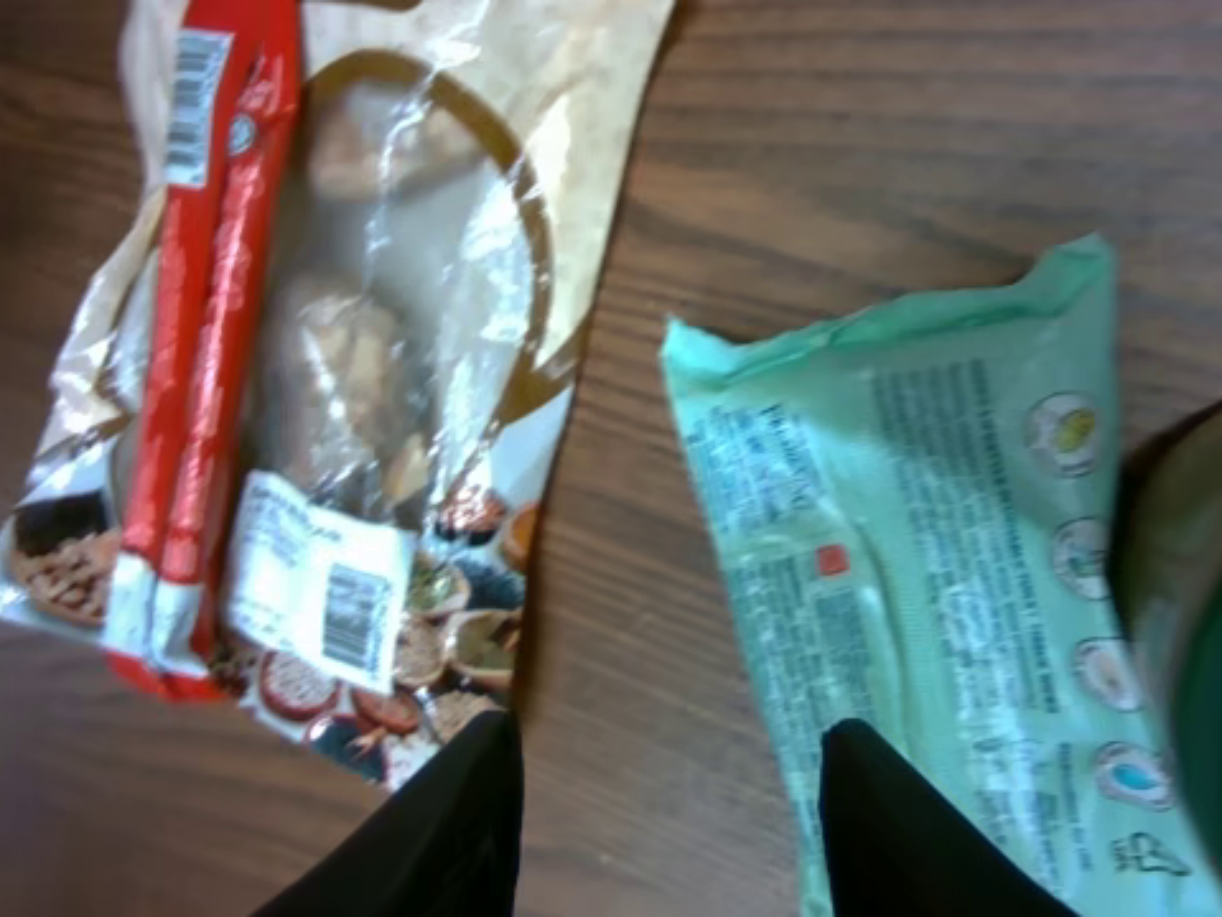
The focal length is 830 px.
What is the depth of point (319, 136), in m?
0.169
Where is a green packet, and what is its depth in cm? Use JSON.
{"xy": [899, 434], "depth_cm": 13.5}
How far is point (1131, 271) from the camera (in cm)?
14.3
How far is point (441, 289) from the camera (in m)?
0.176
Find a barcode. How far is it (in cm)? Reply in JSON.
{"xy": [357, 589], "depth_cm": 18.0}
